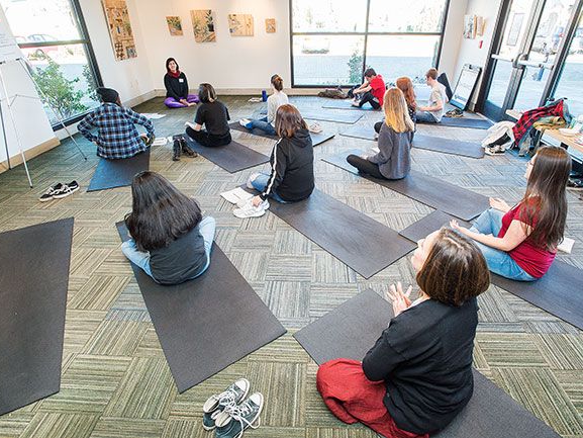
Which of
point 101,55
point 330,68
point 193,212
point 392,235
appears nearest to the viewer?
point 193,212

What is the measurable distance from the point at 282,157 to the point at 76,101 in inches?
176

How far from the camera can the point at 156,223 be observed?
6.34 ft

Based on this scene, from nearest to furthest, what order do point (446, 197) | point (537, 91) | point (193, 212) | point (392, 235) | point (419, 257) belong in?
point (419, 257) < point (193, 212) < point (392, 235) < point (446, 197) < point (537, 91)

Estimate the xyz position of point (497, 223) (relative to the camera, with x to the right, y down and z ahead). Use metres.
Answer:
(1.45, 0.03, 2.22)

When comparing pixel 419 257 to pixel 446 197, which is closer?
pixel 419 257

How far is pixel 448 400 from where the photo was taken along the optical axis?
3.88 feet

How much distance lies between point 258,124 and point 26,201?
2984 mm

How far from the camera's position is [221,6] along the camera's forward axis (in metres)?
6.55

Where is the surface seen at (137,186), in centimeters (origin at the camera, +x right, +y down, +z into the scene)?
(-87, -18, 189)

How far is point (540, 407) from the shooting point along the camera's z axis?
4.80 ft

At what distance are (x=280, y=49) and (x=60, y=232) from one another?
5701 millimetres

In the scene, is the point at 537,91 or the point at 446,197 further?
the point at 537,91

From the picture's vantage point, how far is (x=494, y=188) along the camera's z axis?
3.38 meters

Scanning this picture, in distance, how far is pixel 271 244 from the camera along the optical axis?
2.65m

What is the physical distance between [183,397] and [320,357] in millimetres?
702

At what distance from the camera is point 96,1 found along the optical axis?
218 inches

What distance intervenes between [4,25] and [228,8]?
3837 mm

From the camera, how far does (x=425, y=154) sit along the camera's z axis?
4243 mm

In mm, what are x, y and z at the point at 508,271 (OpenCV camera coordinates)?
(1443, 349, 2098)

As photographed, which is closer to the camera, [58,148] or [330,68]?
[58,148]

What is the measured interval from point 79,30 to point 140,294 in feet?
17.4

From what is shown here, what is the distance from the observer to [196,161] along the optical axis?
4.25 m
